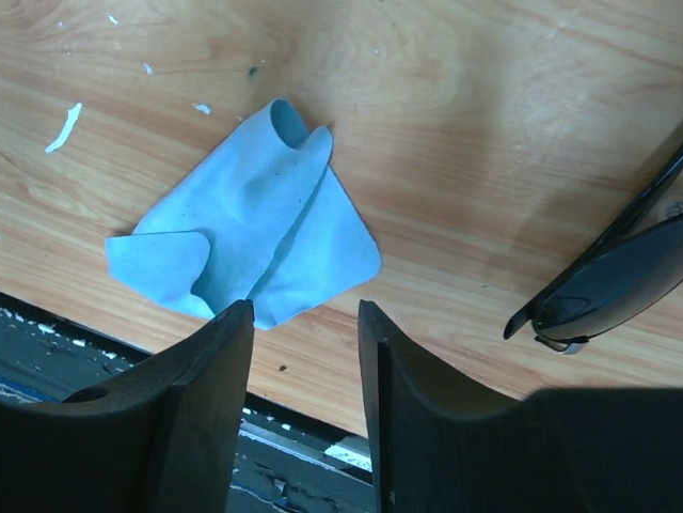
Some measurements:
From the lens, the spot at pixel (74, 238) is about 22.2 cm away.
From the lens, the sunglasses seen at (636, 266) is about 13.1 cm away.
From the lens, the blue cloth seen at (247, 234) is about 19.0 cm away.
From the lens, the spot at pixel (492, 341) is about 18.8 cm away.
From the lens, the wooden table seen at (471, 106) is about 15.2 cm away.
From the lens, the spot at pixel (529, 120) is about 14.9 cm away.
